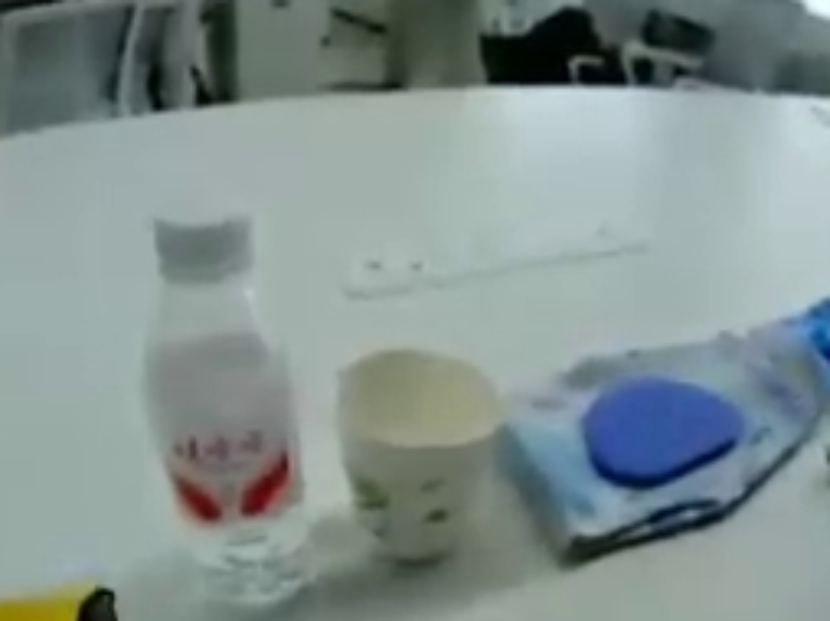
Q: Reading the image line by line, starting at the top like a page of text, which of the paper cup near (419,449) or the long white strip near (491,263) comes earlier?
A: The long white strip.
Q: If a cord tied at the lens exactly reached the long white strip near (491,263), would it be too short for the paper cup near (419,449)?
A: No.
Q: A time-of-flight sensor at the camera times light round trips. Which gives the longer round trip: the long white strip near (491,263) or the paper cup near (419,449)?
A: The long white strip.
